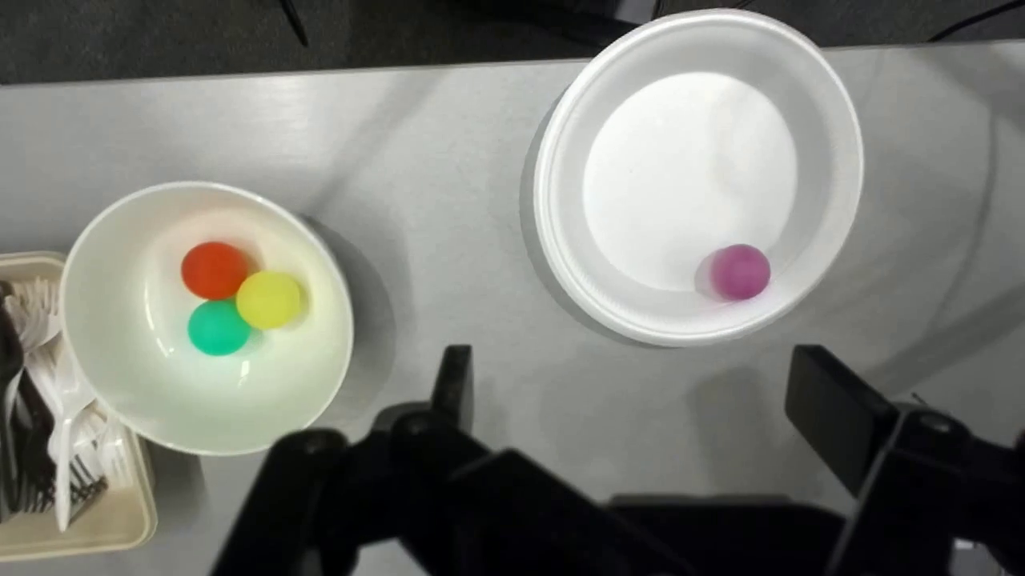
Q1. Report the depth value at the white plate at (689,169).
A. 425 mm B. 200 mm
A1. A

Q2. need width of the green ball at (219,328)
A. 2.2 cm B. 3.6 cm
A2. B

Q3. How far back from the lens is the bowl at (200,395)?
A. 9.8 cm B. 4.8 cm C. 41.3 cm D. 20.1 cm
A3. C

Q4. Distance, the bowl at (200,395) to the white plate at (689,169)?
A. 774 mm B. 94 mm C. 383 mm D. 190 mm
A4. C

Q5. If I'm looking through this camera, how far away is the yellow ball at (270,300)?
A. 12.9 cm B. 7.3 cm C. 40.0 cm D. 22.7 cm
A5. C

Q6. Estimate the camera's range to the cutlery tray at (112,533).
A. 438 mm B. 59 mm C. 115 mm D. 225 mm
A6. A

